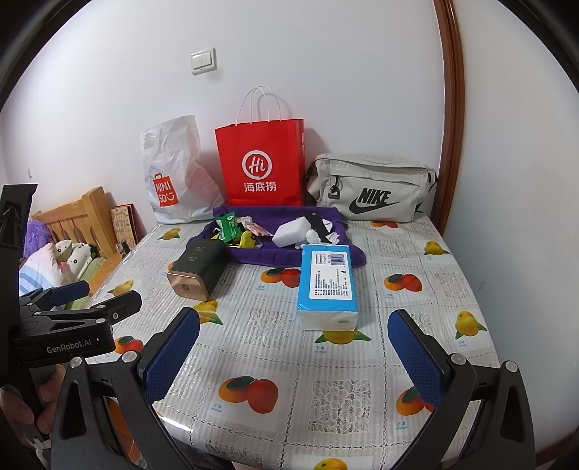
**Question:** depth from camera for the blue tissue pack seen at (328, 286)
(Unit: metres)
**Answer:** 0.339

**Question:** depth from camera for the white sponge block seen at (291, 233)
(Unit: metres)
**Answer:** 0.482

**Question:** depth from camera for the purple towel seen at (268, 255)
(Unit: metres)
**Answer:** 0.461

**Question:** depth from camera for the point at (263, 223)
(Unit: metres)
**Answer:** 0.617

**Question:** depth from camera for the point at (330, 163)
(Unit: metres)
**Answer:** 0.576

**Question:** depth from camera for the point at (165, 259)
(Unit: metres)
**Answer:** 0.508

